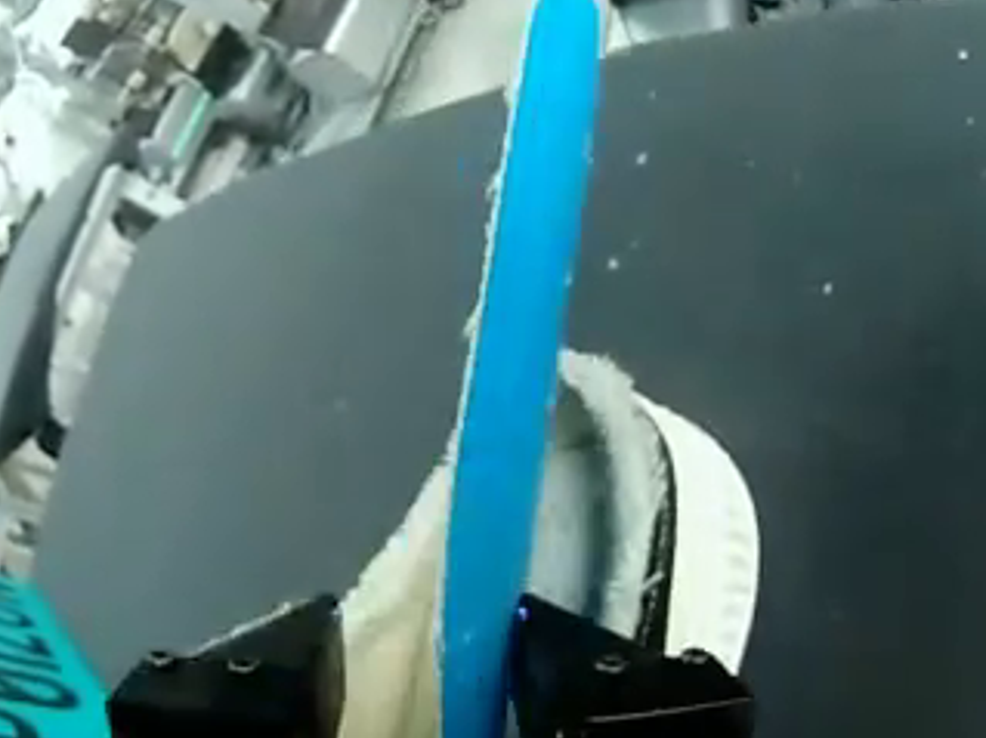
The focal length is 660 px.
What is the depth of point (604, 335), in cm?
20.4
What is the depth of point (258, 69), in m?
2.039
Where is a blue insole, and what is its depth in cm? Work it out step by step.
Position in the image: (486, 452)
Endpoints: (454, 473), (543, 484)
Span in the image = sqrt((543 - 454)^2 + (484 - 473)^2) = 90 px
Real span: about 1.4 cm
Distance = focal length * real span / span in the image = 660 * 1.4 / 90 = 10.3 cm
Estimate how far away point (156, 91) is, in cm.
310.0
